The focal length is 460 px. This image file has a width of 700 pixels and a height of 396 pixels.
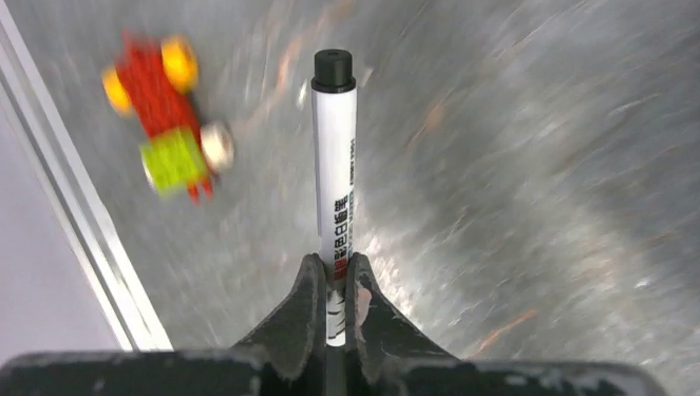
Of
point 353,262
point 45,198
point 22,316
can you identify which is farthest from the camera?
point 45,198

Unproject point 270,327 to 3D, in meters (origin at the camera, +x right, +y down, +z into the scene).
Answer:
(-0.015, 0.025, 0.088)

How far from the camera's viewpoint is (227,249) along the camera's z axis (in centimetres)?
36.7

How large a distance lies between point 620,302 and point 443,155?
17.7 cm

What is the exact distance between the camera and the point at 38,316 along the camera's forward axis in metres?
0.36

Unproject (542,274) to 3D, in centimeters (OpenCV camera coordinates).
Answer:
(14.7, 5.8, 34.9)

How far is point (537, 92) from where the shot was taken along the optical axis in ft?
1.07

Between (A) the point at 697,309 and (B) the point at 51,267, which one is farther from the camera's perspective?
(B) the point at 51,267

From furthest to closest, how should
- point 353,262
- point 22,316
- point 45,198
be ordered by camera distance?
point 45,198 > point 22,316 > point 353,262

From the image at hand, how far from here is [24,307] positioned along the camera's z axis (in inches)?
13.69

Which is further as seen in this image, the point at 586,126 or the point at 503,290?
the point at 503,290

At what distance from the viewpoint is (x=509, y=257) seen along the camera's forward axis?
34.9cm

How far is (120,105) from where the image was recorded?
0.33 metres

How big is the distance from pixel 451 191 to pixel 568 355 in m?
0.16

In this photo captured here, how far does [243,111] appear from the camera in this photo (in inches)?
13.62

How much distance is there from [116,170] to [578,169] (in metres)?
0.35

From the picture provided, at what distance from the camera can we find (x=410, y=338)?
8.2cm

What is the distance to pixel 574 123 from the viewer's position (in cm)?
32.8

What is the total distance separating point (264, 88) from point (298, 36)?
1.77 inches

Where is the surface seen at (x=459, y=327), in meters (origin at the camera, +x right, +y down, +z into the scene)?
(0.087, 0.103, 0.362)

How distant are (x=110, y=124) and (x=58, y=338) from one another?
0.18m

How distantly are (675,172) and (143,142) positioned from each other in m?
0.40

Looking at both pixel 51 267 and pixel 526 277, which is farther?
pixel 51 267
